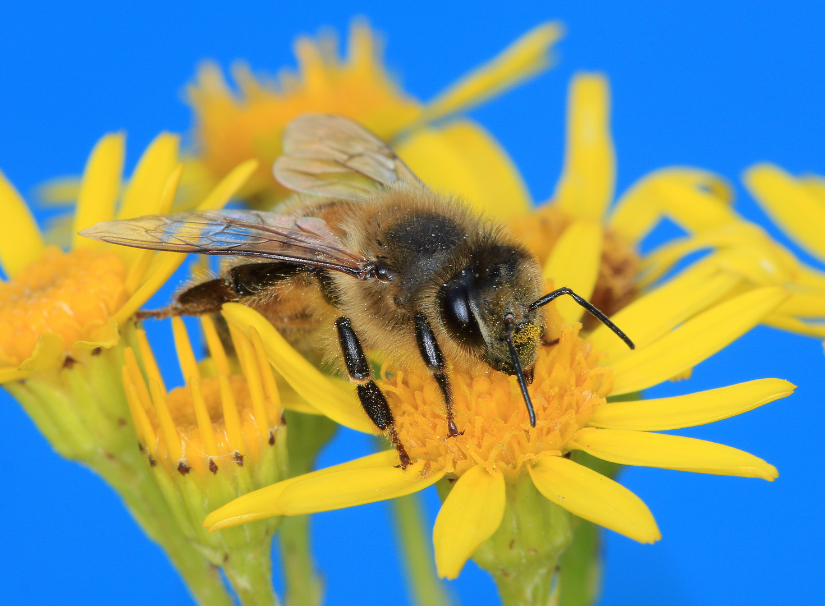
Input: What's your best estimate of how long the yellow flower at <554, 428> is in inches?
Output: 0.7 in
